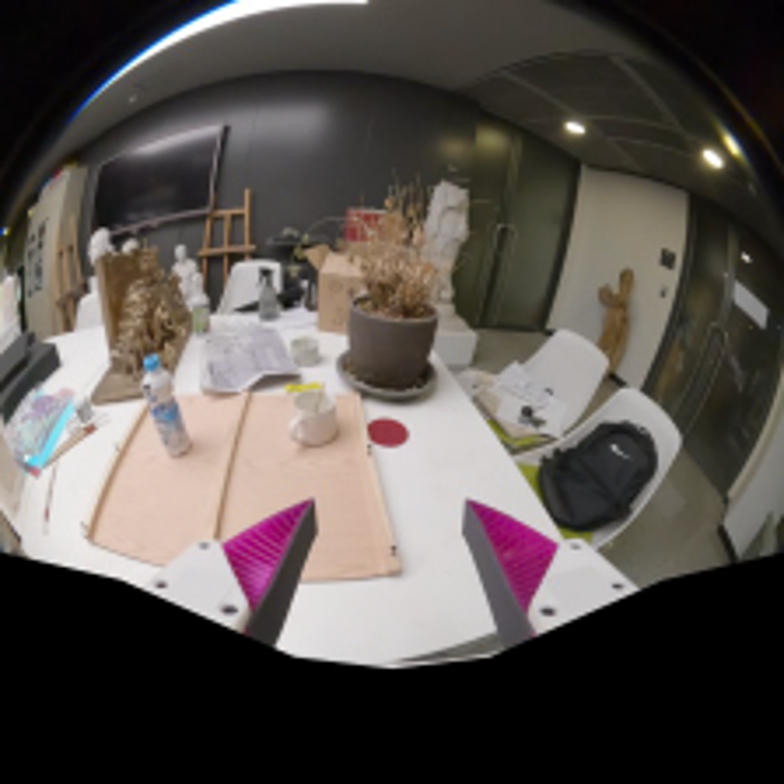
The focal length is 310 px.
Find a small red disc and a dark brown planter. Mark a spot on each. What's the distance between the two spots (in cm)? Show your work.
Small red disc: pixel (386, 432), depth ≈ 65.5 cm
Dark brown planter: pixel (393, 344), depth ≈ 68.7 cm
Difference in the image plane ≈ 19.4 cm
Depth difference = 68.7 - 65.5 = 3.2 cm
Total distance = √(difference in the image plane² + depth difference²) = √(19.4² + 3.2²) = 19.7 cm
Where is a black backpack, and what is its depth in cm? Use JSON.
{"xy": [596, 477], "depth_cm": 78.9}
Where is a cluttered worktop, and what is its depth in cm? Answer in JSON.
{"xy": [421, 491], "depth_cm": 52.9}
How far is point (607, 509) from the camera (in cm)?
71.3
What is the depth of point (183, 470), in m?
0.462
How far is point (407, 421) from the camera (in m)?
0.698
